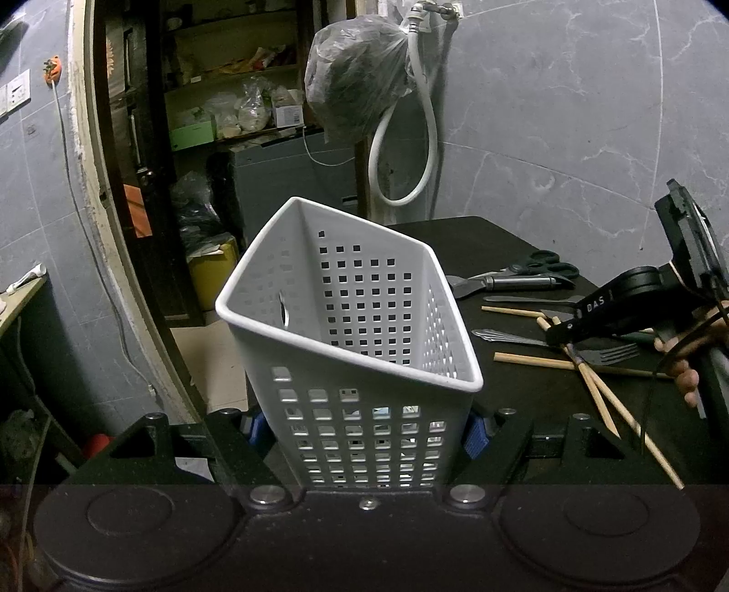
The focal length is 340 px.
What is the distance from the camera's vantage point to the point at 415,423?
109 millimetres

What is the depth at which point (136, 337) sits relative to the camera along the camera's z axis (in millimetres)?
794

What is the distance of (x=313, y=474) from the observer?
13.2 centimetres

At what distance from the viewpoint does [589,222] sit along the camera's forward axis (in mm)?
408

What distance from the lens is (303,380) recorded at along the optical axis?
9.9 centimetres

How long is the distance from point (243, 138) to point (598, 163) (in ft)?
5.91

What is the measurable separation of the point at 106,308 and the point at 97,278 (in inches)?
3.61

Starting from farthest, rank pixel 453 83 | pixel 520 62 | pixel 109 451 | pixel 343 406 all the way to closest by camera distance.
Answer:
pixel 453 83
pixel 520 62
pixel 343 406
pixel 109 451

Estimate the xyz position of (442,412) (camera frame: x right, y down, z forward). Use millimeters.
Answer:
(23, 30, 104)

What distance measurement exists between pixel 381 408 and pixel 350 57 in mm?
618

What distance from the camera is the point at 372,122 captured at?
626 millimetres

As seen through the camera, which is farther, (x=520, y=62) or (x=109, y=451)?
(x=520, y=62)

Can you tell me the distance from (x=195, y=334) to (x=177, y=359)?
650 millimetres

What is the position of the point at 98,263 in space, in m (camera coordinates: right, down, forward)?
(-0.684, -0.139, 0.652)

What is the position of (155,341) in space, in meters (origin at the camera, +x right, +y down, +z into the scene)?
(-0.632, 0.069, 0.864)

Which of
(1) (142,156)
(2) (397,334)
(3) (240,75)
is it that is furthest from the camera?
(3) (240,75)

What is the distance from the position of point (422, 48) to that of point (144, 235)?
4.611 ft

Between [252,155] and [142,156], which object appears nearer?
[252,155]

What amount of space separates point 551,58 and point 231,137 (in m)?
1.71

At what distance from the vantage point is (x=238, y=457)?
76 mm

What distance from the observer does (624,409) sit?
0.23m

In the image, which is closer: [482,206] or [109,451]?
[109,451]

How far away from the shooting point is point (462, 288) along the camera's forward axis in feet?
1.35
